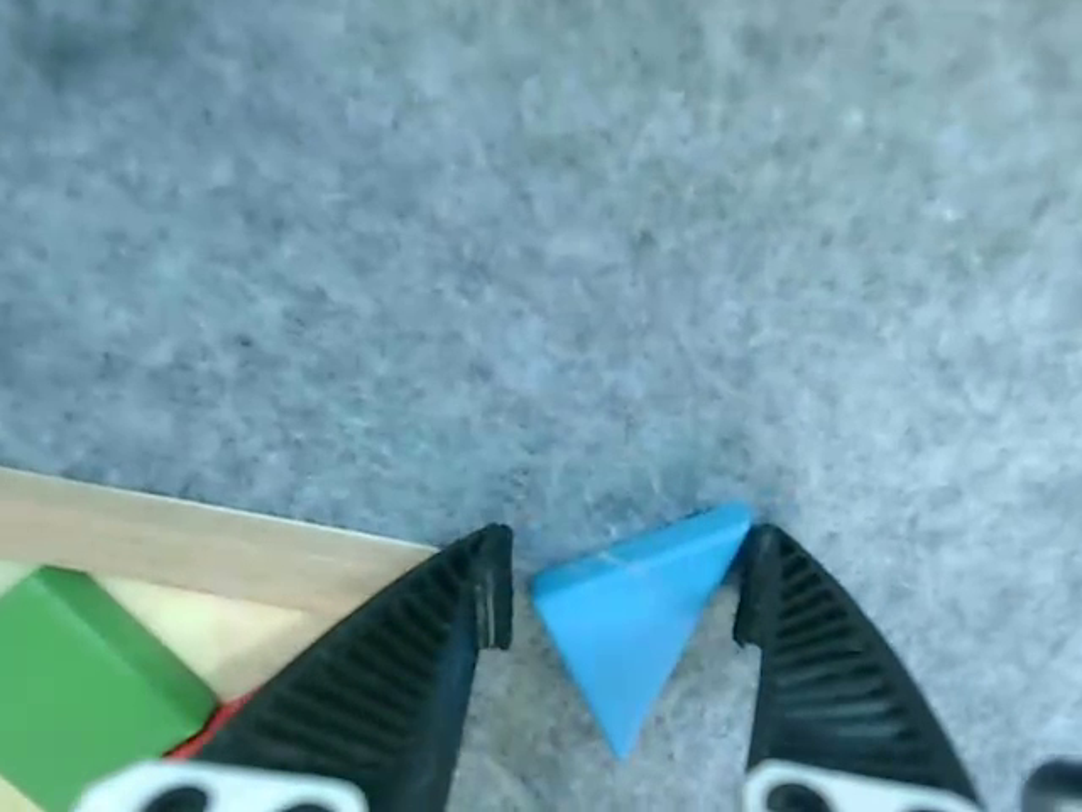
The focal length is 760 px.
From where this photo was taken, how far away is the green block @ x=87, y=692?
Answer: ~11.9 centimetres.
